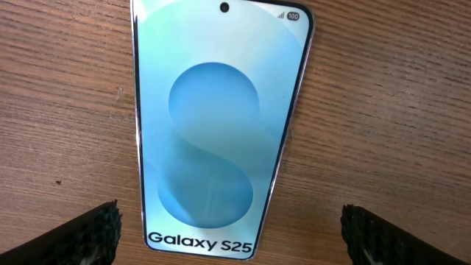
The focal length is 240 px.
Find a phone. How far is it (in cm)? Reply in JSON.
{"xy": [221, 50], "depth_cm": 9.7}
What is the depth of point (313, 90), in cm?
11.3
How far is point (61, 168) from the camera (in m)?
0.13
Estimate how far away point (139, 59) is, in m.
0.10
